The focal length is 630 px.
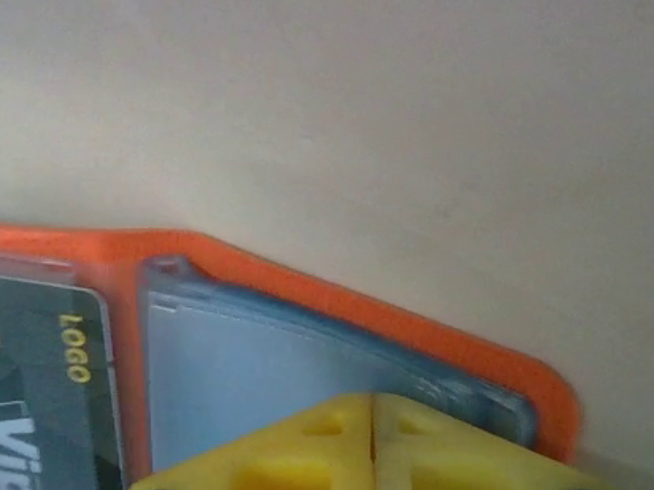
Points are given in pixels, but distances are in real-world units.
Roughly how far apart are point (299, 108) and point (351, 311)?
3.2cm

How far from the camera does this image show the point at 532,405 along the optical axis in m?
0.08

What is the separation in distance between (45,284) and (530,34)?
9.4cm

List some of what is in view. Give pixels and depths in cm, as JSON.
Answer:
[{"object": "card holder", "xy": [375, 314], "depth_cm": 9.5}]

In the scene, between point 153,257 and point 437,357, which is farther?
point 153,257

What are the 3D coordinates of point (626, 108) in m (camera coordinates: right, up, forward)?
(0.032, 0.015, 0.064)

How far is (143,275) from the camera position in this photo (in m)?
0.11

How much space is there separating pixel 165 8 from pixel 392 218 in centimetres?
5.1

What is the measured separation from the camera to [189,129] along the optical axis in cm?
10.6

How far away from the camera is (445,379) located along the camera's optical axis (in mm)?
89

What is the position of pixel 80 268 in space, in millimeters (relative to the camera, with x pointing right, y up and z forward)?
(-44, -4, 115)

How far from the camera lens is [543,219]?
0.07 meters

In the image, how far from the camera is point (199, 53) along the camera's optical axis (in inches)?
3.89

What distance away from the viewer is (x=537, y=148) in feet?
0.23

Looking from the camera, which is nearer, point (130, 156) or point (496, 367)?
point (496, 367)

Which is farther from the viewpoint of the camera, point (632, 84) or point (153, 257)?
point (153, 257)

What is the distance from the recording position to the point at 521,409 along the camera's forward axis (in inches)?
3.31

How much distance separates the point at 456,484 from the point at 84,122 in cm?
9.5
